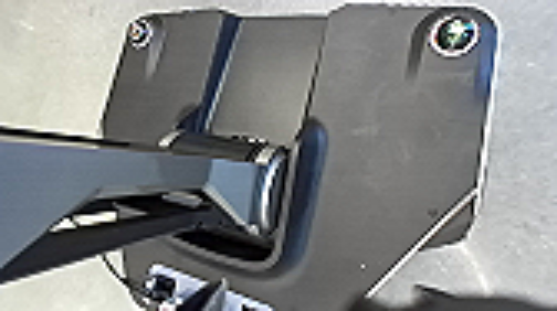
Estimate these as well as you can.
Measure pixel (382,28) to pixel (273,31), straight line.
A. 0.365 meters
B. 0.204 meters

B

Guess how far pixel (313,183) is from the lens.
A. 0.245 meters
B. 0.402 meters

B

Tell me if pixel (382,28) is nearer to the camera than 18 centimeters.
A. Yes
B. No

B

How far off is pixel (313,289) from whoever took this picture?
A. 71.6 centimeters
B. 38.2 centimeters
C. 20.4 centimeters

B

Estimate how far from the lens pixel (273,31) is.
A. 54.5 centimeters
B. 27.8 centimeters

A

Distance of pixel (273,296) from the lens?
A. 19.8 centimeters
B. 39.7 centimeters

B

